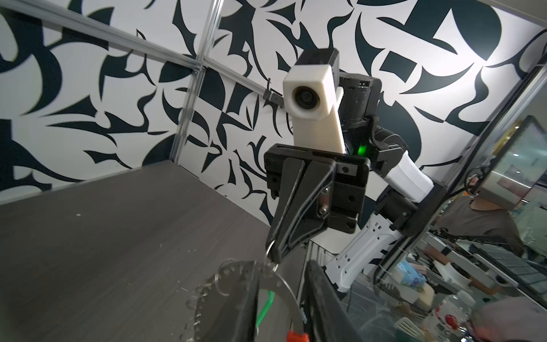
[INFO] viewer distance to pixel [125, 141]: 67 cm
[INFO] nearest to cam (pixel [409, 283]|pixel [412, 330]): pixel [412, 330]
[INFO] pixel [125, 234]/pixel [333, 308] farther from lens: pixel [125, 234]
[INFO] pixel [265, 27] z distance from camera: 72 cm
